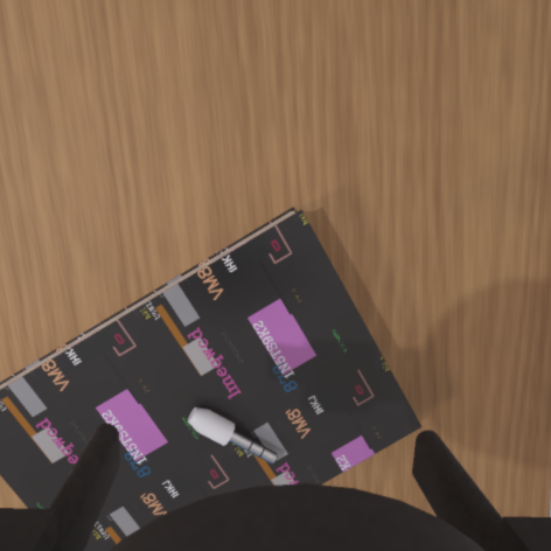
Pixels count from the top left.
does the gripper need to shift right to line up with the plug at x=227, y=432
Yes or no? No
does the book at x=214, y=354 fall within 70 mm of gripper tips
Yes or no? No
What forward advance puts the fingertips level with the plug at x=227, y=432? Roughly 0.092 m ahead of the tips.
